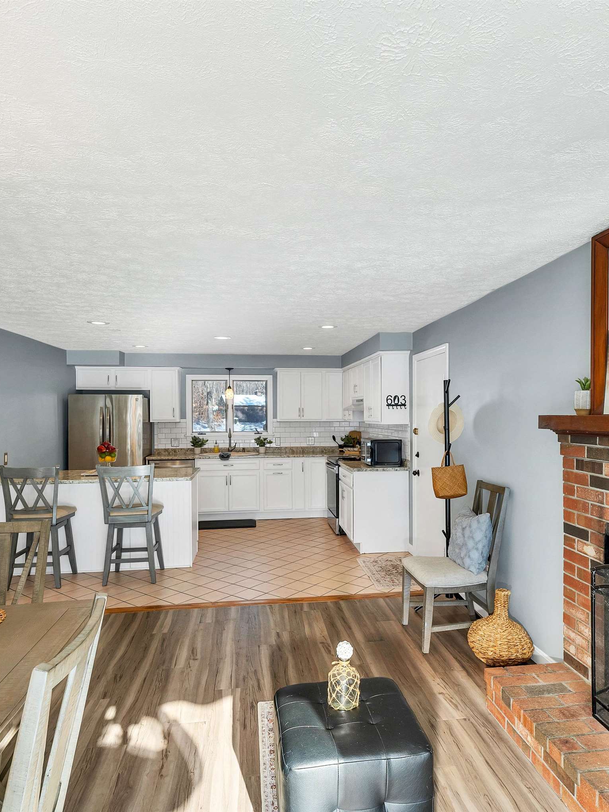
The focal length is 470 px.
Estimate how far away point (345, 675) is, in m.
1.758
